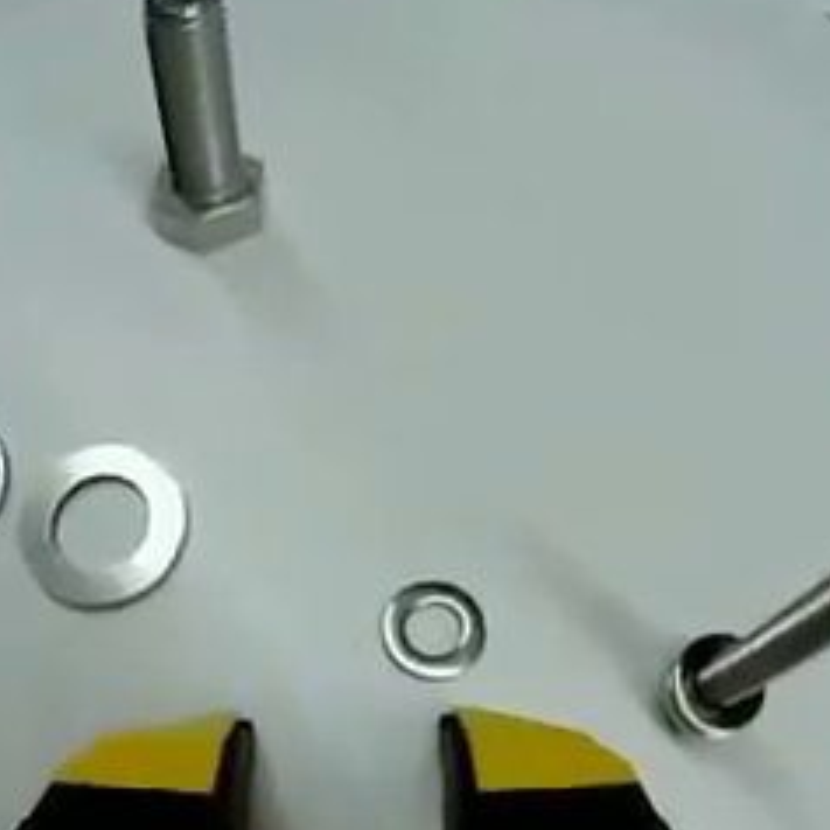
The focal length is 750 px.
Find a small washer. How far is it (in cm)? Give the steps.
Location: (432, 625)
Endpoints: (379, 632), (485, 632)
Size in the image = 485 − 379 = 106 px
Physical size ≈ 2.0 cm
Distance = focal length × physical size ÷ size in the image = 750 × 2.0 ÷ 106 = 14.2 cm
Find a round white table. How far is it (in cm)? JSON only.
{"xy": [719, 187], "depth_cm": 20.9}
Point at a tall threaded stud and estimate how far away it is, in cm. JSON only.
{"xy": [201, 117], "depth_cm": 16.9}
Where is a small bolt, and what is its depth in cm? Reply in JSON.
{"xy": [772, 642], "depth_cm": 9.1}
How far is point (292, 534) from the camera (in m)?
0.147
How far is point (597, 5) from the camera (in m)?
0.286
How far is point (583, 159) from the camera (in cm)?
21.6
